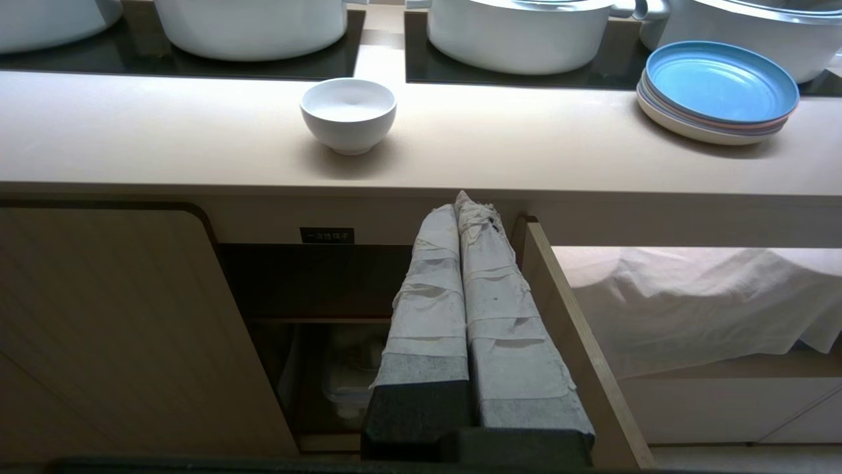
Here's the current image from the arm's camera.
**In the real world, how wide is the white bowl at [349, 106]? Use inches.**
4.1 in

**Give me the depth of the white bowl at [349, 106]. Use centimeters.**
55.9 cm

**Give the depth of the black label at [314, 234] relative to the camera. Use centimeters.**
55.6 cm

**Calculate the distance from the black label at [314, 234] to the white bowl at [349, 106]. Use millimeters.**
175 mm

